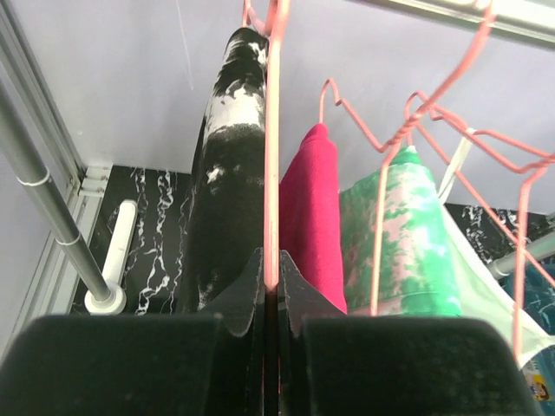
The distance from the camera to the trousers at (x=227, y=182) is 19.8 centimetres.
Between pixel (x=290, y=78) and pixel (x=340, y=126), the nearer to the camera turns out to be pixel (x=290, y=78).
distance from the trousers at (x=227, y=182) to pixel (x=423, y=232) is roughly 23.7 centimetres
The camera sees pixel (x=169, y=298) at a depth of 59.0 centimetres.
